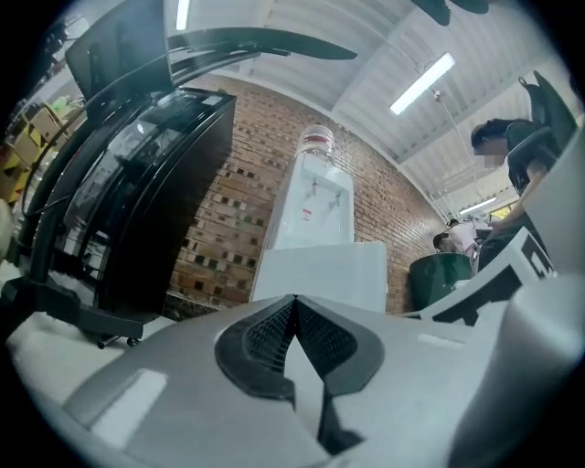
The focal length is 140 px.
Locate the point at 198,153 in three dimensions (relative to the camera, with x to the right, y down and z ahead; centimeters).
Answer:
(-37.0, -30.7, 43.2)

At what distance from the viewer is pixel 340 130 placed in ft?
5.066

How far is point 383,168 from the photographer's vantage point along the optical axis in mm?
1711

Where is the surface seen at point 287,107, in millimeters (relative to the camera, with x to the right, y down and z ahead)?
(-73, -1416, 1252)

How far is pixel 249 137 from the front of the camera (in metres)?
0.921

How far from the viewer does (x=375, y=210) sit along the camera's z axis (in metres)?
1.281

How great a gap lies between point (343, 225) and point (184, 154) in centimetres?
62.2

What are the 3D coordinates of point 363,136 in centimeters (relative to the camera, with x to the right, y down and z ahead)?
(109.9, -151.2, 179.7)

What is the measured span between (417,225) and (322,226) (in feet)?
7.141

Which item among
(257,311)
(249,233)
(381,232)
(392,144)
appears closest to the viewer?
(257,311)

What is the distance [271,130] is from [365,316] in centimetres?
136.2

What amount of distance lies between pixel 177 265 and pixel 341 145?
1826 mm

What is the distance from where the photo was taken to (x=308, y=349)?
8.6cm

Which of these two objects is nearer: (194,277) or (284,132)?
(194,277)

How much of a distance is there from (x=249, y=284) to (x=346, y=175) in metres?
0.716

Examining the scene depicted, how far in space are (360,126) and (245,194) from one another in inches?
91.73

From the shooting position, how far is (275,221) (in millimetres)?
468

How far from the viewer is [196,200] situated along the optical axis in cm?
57.5

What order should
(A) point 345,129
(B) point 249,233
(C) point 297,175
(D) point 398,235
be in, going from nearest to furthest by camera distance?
(C) point 297,175 → (B) point 249,233 → (D) point 398,235 → (A) point 345,129

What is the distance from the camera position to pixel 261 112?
1.062m

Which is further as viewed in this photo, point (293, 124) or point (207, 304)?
point (293, 124)

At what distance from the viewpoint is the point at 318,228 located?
0.484 meters
